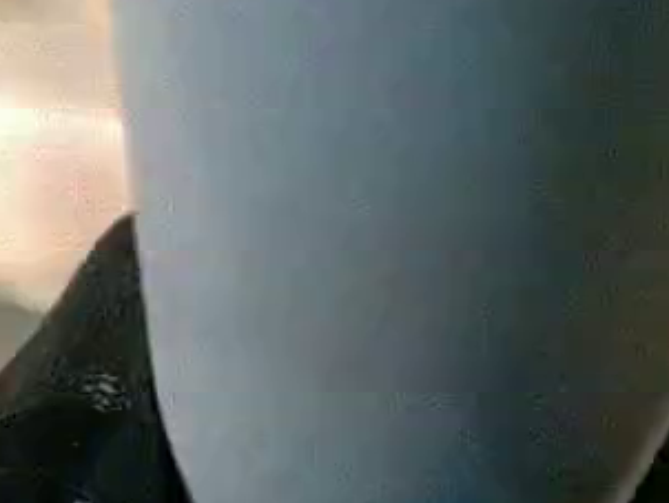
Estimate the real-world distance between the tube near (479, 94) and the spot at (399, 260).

around 0.5 in

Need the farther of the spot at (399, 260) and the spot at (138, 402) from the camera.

the spot at (138, 402)

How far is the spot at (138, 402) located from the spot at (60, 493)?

around 0.4 in

